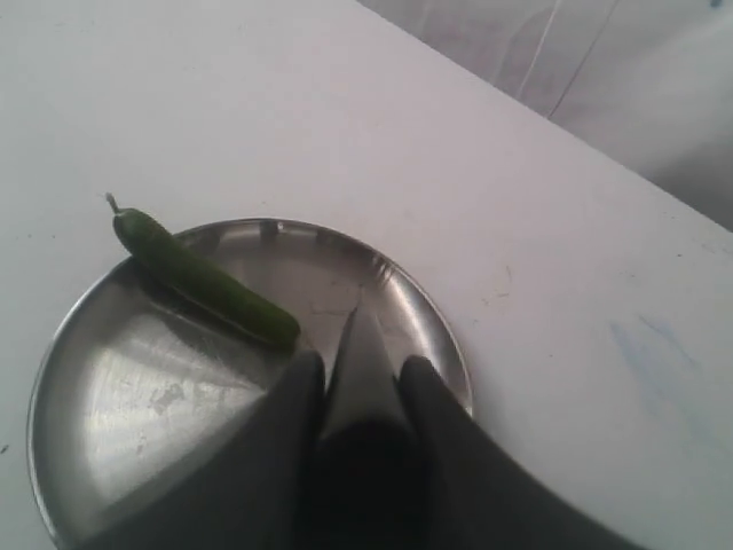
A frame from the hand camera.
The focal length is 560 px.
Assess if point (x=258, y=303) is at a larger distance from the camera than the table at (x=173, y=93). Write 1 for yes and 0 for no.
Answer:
0
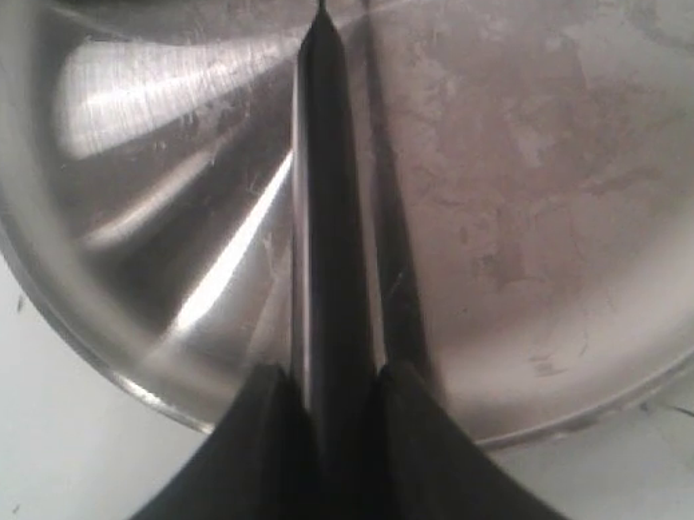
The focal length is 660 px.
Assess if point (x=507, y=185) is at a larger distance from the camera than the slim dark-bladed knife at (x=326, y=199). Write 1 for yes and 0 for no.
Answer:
1
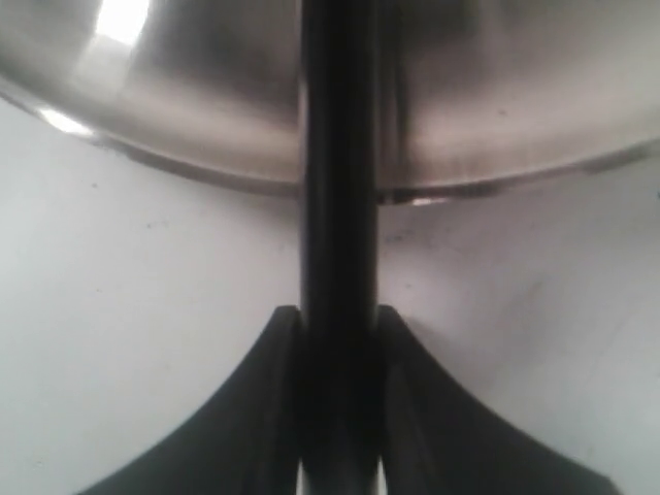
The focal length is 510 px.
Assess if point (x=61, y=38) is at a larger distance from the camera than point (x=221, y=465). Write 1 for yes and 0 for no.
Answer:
1
